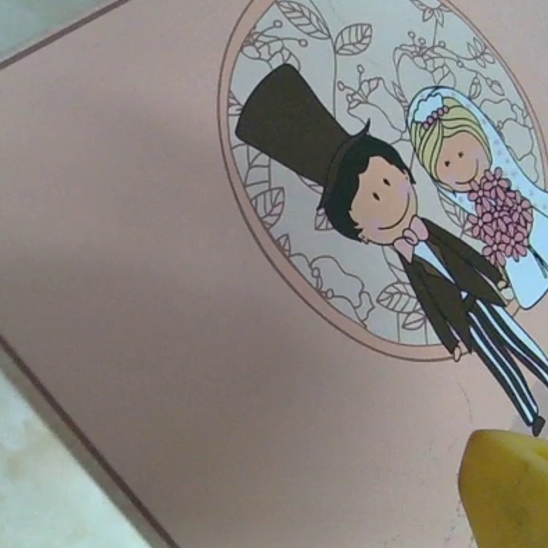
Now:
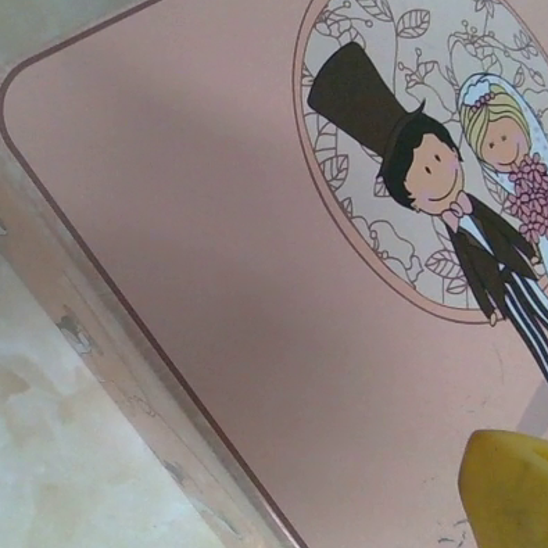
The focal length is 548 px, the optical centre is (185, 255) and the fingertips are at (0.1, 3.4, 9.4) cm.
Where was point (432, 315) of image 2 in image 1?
[386, 356]
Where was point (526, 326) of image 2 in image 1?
[495, 358]
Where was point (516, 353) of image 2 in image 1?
[485, 388]
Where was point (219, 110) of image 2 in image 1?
[134, 149]
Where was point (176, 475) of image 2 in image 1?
[135, 531]
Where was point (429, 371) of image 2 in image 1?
[385, 418]
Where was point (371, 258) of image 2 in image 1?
[313, 299]
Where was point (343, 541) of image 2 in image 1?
out of view
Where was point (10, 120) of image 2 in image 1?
out of view
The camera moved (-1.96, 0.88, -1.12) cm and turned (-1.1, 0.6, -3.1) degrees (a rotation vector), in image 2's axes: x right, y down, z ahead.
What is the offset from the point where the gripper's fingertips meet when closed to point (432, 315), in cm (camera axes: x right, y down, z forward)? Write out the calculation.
Same point in image 1: (386, 356)
Lens distortion: small
Without the rotation = (386, 356) rotated by (1.1, -0.6, 3.1) degrees = (373, 355)
Shift in x = 373 - 432 = -59 px
Pixels from centre = 373 - 185 = 188 px
Depth = (focal length × move right - pixels from centre × move ahead) / shift = (548 × (-1.96) - 188 × (-1.12)) / (-59) = (-1074.08 - (-210.56)) / (-59) = -863.52 / (-59) = 14.6 cm
Right of the camera = (x - centre x) × depth / focal length = (432 - 185) × 14.6 / 548 = 6.6 cm
Down from the camera = (y - centre y) × depth / focal length = (315 - 255) × 14.6 / 548 = 1.6 cm
From the fingertips = (right, down, depth) - fingertips = (6.6, 1.6, 14.6) - (0.1, 3.4, 9.4) = (6.5, -1.8, 5.2) cm
Between the fingers? no
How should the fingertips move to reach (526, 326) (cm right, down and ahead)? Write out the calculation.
Same point in image 1: (495, 358)
Lens distortion: small
Without the rotation = (495, 358) rotated by (1.1, -0.6, 3.1) degrees = (481, 363)
Shift in x = 481 - 526 = -45 px
Pixels from centre = 481 - 185 = 296 px
Depth = (focal length × move right - pixels from centre × move ahead) / shift = (548 × (-1.96) - 296 × (-1.12)) / (-45) = (-1074.08 - (-331.52)) / (-45) = -742.56 / (-45) = 16.5 cm
Right of the camera ≈ 10.5 cm
Down from the camera ≈ 2.2 cm
From the fingertips = (right, down, depth) - fingertips = (10.5, 2.2, 16.5) - (0.1, 3.4, 9.4) = (10.4, -1.2, 7.1) cm
Between the fingers? no
